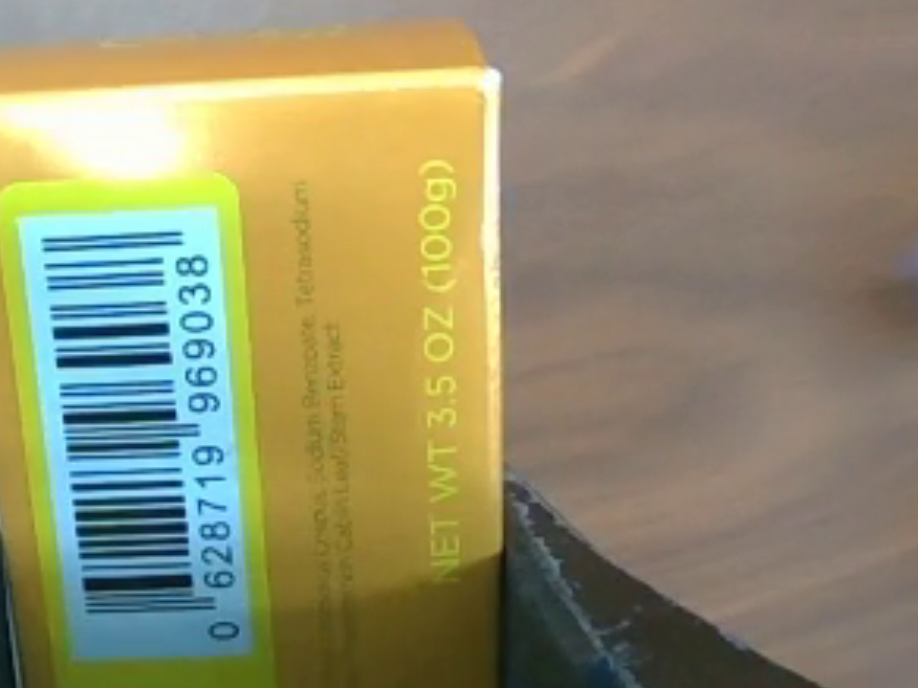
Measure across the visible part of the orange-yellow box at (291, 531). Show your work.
Physical size ≈ 4.6 cm
Edges: (6, 540), (502, 525)
Apparent size = sqrt((502 - 6)^2 + (540 - 525)^2) = 496 px
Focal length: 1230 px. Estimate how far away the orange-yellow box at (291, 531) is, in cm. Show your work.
Distance = focal length * physical size / apparent size = 1230 * 4.6 / 496 = 11.4 cm
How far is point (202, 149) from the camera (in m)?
0.10
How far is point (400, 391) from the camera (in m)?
0.11
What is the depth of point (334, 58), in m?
0.11
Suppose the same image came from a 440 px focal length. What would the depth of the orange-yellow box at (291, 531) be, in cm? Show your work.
Distance = focal length * physical size / apparent size = 440 * 4.6 / 496 = 4.1 cm
